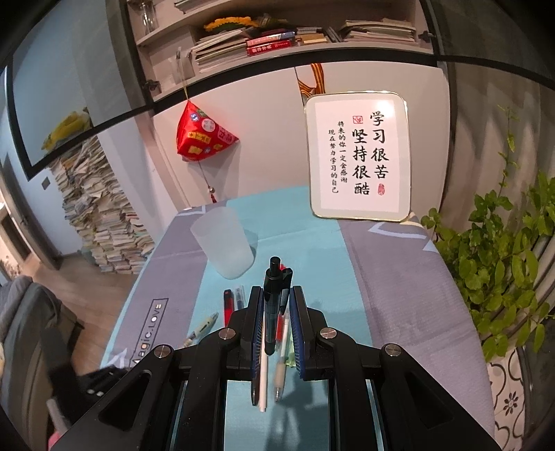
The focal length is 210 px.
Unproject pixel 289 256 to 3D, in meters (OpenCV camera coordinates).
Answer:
(0.022, 0.033, 0.354)

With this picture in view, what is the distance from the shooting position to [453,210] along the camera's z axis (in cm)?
71.4

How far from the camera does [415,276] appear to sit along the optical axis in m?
0.258

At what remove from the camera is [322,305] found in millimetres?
271

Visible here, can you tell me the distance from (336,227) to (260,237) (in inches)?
5.68

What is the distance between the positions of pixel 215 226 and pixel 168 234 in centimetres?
24.6

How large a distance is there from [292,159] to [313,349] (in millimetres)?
683

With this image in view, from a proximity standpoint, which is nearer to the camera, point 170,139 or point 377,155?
point 377,155

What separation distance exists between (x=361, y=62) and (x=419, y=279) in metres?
0.614

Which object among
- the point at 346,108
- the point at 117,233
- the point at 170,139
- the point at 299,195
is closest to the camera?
the point at 346,108

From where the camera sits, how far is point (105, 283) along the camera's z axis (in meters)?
1.257

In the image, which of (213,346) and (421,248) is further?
(421,248)

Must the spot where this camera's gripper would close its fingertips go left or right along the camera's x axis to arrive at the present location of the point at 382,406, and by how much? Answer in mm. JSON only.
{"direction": "right", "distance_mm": 34}

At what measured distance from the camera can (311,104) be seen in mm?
346

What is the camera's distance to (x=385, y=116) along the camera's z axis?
0.979ft

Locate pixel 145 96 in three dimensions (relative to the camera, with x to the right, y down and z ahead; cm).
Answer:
(-46.2, -49.7, 53.2)

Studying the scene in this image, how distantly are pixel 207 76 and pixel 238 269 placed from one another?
61.4 centimetres

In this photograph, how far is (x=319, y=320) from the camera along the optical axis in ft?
0.292

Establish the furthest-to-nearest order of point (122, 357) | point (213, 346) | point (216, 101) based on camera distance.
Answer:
point (216, 101), point (122, 357), point (213, 346)

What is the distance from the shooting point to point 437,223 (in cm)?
53.0

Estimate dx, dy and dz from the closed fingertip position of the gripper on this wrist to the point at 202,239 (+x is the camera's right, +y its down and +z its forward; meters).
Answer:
(-0.106, -0.033, 0.164)

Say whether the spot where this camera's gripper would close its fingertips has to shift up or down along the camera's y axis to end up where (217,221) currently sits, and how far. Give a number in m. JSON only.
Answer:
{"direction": "up", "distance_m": 0.062}

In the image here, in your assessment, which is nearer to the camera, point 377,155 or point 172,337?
point 172,337

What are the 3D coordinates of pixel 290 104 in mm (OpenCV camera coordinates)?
(45, -401, 561)

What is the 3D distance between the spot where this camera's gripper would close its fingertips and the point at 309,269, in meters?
0.201

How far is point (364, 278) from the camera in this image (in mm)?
283

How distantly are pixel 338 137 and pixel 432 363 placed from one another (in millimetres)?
378
